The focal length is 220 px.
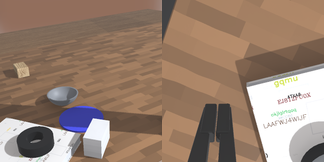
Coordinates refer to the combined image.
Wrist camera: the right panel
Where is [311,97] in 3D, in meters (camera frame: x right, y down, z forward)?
(0.073, 0.018, 0.238)

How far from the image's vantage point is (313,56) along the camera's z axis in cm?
24.5

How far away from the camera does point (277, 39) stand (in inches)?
9.46

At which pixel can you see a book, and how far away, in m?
(310, 119), 0.244 m

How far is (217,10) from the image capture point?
0.23 m

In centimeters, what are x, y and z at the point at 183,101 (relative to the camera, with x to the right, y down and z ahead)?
(-7.2, 2.5, 26.3)

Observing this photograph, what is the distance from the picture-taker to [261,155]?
0.28 m

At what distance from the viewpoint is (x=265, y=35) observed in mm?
240

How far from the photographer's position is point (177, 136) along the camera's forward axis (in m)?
0.28

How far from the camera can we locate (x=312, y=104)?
0.786 ft

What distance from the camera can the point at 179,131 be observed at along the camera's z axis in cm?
27.4
